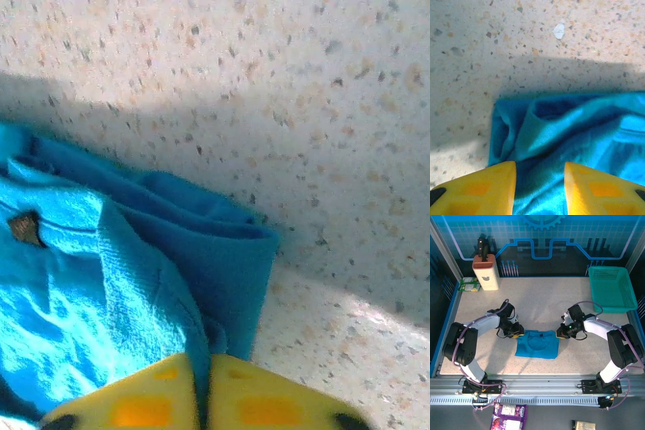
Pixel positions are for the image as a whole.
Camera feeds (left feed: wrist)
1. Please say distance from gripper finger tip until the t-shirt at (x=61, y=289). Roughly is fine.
~0.06 meters
